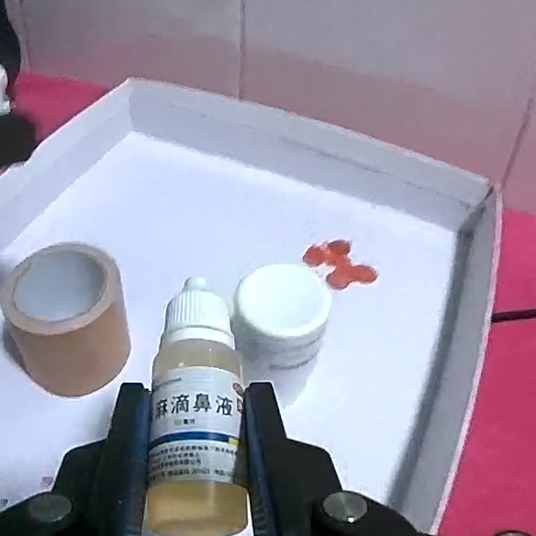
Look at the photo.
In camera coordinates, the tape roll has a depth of 0.224m.
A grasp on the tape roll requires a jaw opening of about 0.047m.
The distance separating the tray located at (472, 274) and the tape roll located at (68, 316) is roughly 0.203m.
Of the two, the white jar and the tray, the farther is the tray.
